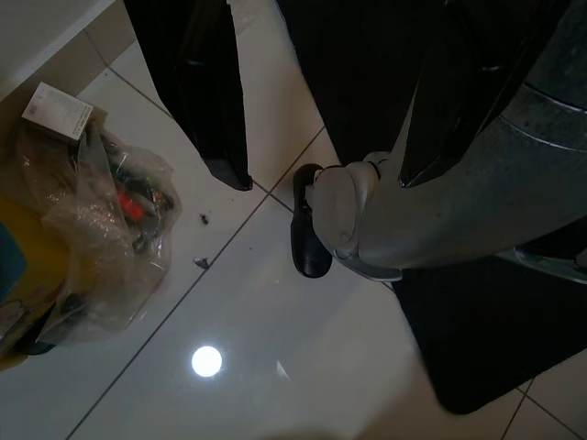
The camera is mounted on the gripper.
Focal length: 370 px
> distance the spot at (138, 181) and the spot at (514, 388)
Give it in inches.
around 29.6 inches
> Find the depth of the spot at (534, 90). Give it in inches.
around 3.9 inches
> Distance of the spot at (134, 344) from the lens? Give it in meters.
around 0.541 meters
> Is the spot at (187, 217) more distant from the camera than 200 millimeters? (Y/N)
Y
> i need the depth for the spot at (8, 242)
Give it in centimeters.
around 32.8 centimeters
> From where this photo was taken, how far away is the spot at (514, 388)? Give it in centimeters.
around 65.1 centimeters
